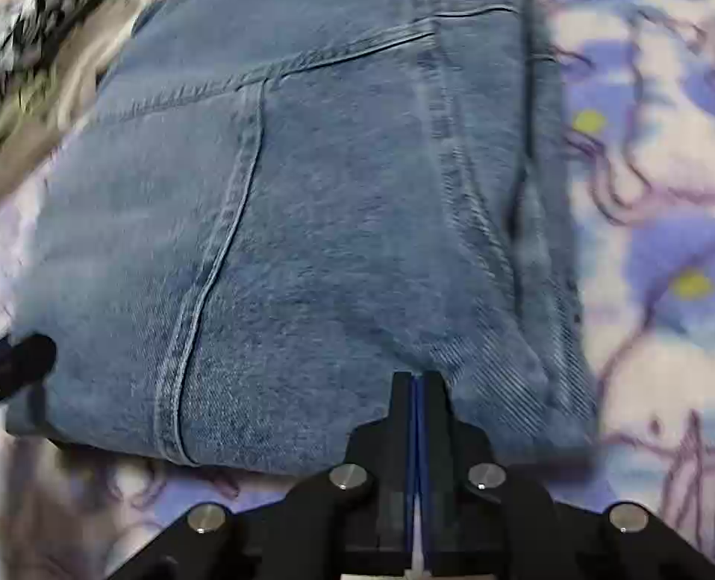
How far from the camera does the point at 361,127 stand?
177 millimetres

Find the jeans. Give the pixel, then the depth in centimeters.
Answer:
(328, 199), 16.7 centimeters

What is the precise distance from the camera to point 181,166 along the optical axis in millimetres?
199

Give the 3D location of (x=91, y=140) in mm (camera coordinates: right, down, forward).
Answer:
(-158, -83, 225)

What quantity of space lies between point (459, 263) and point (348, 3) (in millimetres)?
161

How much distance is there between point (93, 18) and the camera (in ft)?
1.369

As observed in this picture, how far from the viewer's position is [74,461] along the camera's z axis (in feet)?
0.650

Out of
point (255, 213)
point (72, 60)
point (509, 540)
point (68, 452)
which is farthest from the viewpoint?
point (72, 60)

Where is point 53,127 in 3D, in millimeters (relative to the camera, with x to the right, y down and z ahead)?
(-322, -160, 378)

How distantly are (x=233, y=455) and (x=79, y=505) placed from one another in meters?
0.129

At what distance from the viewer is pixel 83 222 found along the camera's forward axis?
198 mm

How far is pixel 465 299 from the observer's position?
12.4cm

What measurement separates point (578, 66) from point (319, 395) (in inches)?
6.69

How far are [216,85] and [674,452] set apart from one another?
252 mm

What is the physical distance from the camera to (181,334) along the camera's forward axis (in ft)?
0.512

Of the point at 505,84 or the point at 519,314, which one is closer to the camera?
the point at 519,314

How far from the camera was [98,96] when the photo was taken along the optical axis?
0.829ft

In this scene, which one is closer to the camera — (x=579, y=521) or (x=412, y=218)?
(x=579, y=521)
